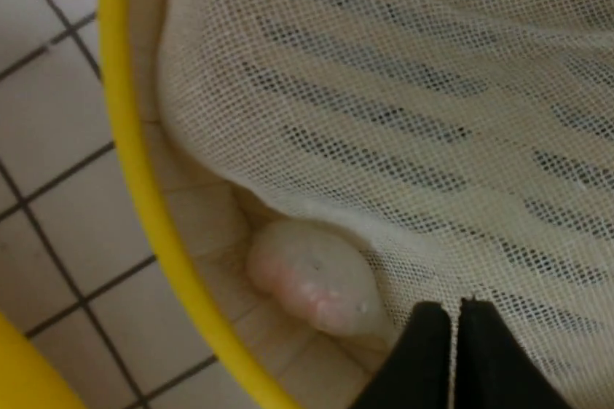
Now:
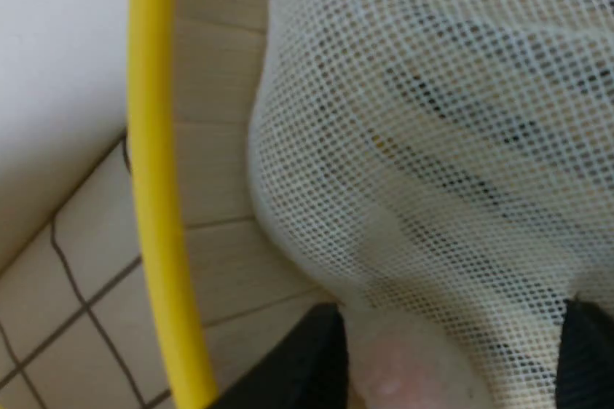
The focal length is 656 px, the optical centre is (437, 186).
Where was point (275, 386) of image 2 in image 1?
on the gripper
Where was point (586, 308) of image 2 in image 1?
on the gripper
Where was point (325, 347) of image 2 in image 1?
on the gripper
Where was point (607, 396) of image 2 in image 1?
on the gripper
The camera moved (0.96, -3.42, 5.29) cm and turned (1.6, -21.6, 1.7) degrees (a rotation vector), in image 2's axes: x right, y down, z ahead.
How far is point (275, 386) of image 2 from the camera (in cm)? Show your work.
Same point in image 1: it moves with the camera, so can't triangulate
Depth ≈ 8.6 cm
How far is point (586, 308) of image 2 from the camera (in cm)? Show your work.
Same point in image 1: it moves with the camera, so can't triangulate
Depth ≈ 11.0 cm
